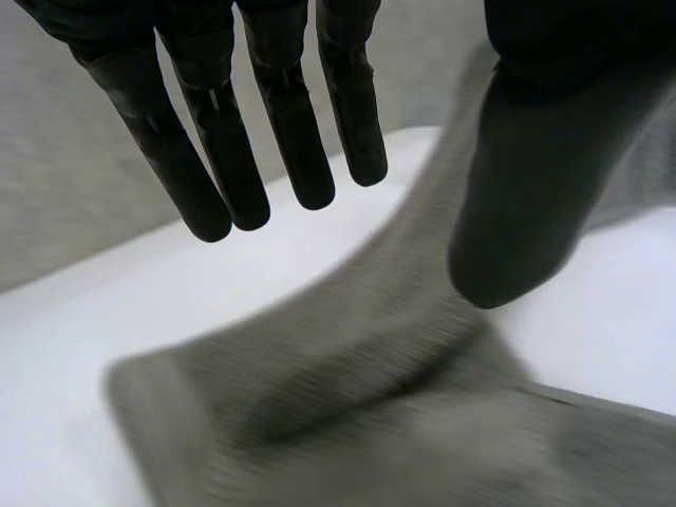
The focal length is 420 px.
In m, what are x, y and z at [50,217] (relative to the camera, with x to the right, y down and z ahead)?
(-0.422, -0.058, 0.600)

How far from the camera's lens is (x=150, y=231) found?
692 millimetres

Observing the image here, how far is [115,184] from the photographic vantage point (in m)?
0.646

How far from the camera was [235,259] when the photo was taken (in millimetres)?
521

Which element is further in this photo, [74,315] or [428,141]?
[428,141]

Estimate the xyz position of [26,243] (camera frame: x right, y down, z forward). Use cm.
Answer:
(-44.7, -1.9, 58.8)

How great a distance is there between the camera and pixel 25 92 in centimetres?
55.6

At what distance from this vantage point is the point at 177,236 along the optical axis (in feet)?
2.118

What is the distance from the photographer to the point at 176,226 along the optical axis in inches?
27.28

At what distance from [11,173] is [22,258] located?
11.9 centimetres

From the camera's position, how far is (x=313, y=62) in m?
0.819

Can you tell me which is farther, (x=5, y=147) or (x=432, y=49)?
(x=432, y=49)

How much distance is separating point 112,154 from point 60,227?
133mm

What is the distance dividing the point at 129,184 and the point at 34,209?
13.3cm

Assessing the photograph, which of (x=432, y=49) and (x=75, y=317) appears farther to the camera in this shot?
(x=432, y=49)

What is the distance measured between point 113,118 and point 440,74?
2.621ft

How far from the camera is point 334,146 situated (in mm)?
900
